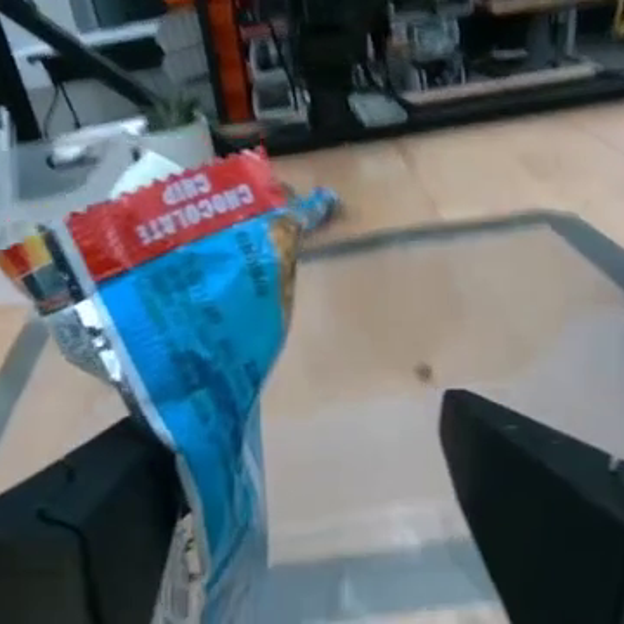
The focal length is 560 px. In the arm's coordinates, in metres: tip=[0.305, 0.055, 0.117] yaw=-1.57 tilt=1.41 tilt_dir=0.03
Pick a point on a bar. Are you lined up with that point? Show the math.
Bar: at (200, 330)
Where the gripper would land if lowered vertically: (318, 409)
Error right in the image ≈ -0.015 m
Error up in the image ≈ -0.015 m (as if seen from straight overhead; perspective puts the point's pixel above the landing spot)
Image right, in the arm's axes = (cos(yaw), sin(yaw)) = (cos(-1.57), sin(-1.57)) = (0.001, -1.000)
Image up, in the arm's axes = (-sin(yaw), cos(yaw)) = (1.000, 0.001)
Move = error right × image right + error up × image up = -0.015 × (0.001, -1.000) + (-0.015) × (1.000, 0.001) = (-0.015, 0.015) m
New position = tip + move = (0.305, 0.055) + (-0.015, 0.015) = (0.290, 0.070) m
Length of the move = √((-0.015)² + 0.015²) = 0.021 m
Lined up (within 0.02 m)? 0.021 ≥ 0.02, so no
